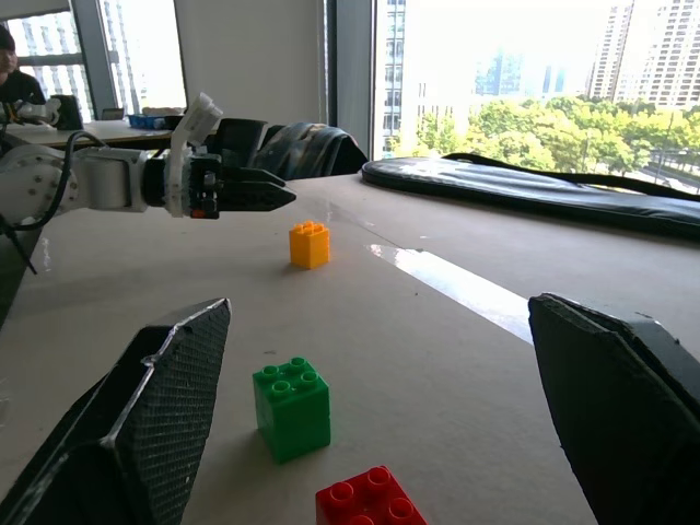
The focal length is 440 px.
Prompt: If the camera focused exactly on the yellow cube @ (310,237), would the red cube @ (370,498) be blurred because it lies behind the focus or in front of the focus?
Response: In front of the focus

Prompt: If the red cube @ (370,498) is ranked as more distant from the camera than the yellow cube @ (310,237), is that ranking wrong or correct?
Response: Wrong

